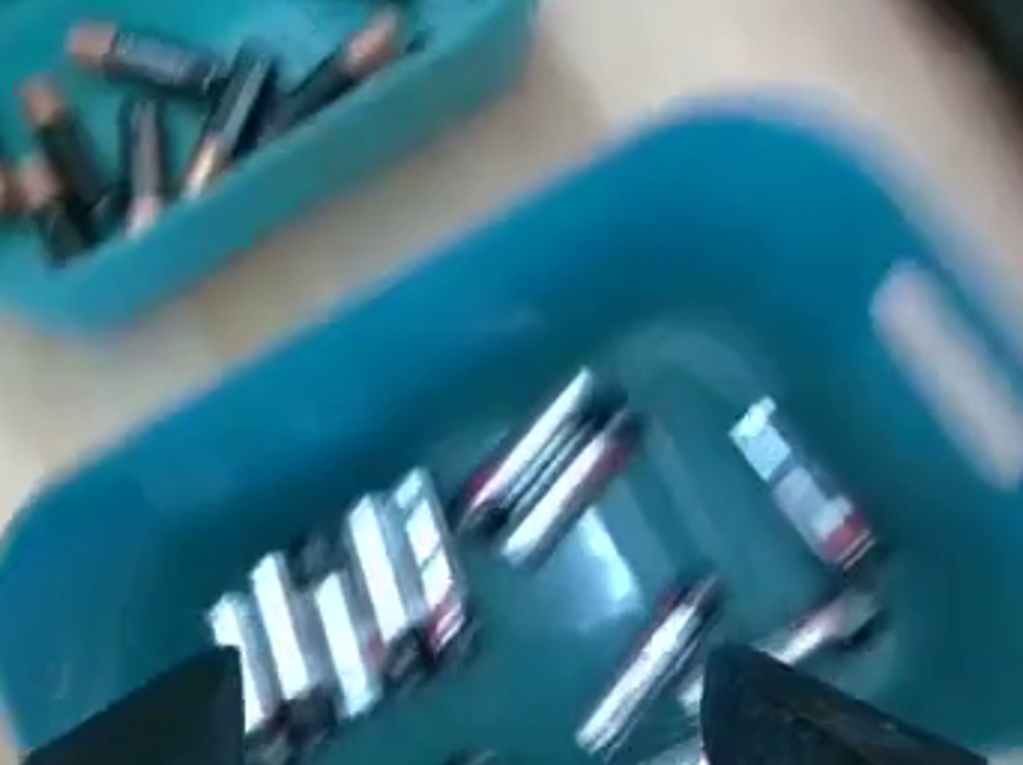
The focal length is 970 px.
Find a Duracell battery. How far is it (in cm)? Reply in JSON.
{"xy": [142, 58], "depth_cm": 29.3}
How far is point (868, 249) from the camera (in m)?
0.198
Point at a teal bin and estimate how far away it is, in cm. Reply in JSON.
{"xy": [719, 267], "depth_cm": 23.4}
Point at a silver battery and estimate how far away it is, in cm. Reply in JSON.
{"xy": [821, 509], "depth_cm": 24.4}
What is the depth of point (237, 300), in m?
0.291
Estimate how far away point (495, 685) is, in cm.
25.7
